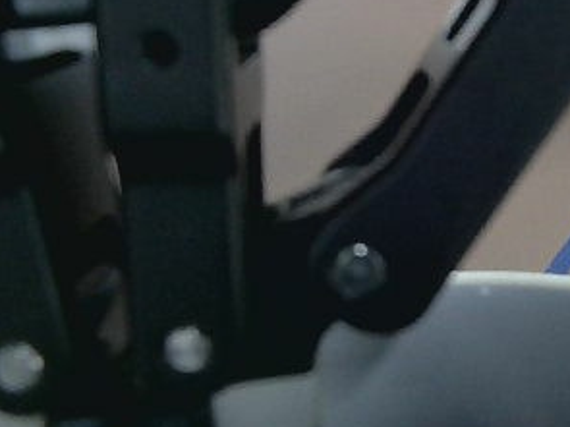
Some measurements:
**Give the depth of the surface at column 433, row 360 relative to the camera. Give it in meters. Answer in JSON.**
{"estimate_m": 0.154}

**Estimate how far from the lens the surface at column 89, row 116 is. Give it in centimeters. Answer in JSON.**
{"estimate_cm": 10.2}

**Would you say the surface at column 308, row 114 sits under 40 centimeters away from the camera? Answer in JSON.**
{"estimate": false}

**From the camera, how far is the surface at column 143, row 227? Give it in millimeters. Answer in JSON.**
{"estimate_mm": 92}

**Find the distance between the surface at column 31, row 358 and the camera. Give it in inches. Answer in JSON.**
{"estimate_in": 3.9}

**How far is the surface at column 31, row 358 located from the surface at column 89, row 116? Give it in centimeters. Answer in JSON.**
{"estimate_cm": 2.7}

